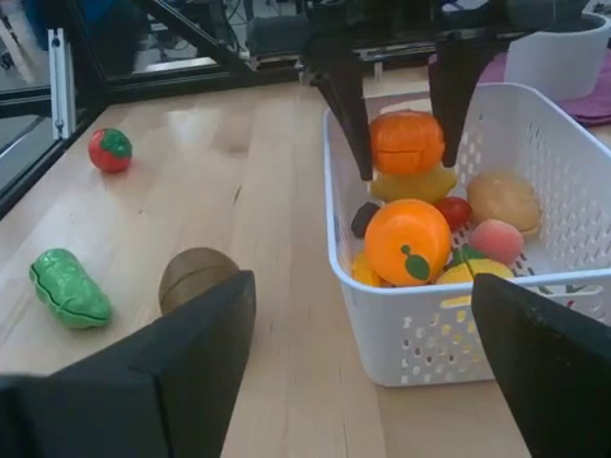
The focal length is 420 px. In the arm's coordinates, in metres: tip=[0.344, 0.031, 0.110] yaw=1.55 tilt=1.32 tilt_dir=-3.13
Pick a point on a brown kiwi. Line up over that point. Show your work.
Brown kiwi: pixel (199, 267)
Going straight down, the gripper lands: below the image
Error right in the image: about -0.094 m
Error up in the image: about 0.102 m
Image right, in the arm's axes = (cos(yaw), sin(yaw)) = (cos(1.55), sin(1.55)) = (0.021, 1.000)
Image up, in the arm's axes = (-sin(yaw), cos(yaw)) = (-1.000, 0.021)
Move = error right * image right + error up * image up = -0.094 * (0.021, 1.000) + 0.102 * (-1.000, 0.021) = (-0.104, -0.092) m
New position = tip + move = (0.344, 0.031) + (-0.104, -0.092) = (0.240, -0.061) m
Length of the move = sqrt((-0.104)^2 + (-0.092)^2) = 0.139 m
Already lined up (within 0.02 m)? 0.139 >= 0.02, so no
